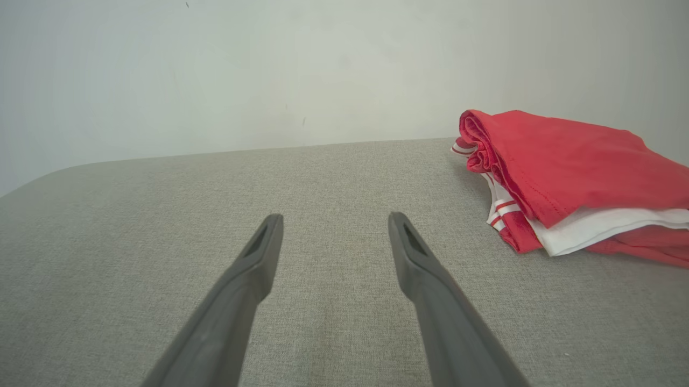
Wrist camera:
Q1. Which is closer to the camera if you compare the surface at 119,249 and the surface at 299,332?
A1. The surface at 299,332

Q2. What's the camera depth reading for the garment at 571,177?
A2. 204 millimeters

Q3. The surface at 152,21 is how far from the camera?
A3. 508 millimeters

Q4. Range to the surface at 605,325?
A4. 165 millimeters

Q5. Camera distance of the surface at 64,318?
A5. 208 millimeters

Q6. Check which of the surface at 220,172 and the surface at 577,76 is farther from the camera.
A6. The surface at 577,76

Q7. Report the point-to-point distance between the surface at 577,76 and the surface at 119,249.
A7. 794 millimeters

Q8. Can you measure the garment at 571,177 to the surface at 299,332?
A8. 239 millimeters

